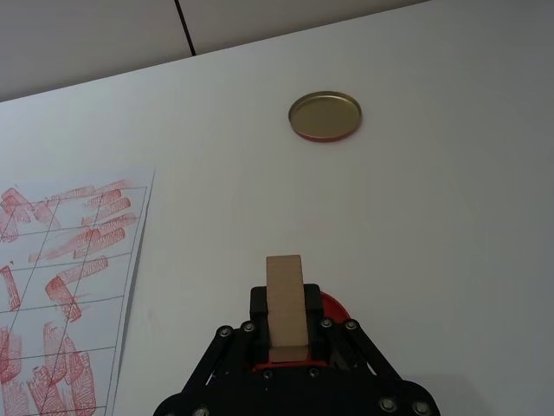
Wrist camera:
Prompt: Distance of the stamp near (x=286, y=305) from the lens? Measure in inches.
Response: 6 inches

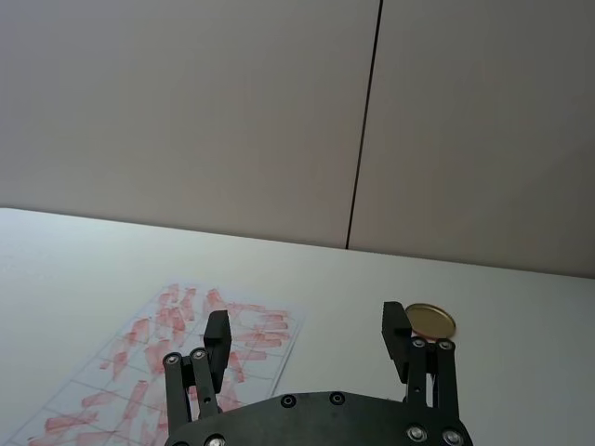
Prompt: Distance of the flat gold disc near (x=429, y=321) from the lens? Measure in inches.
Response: 18 inches

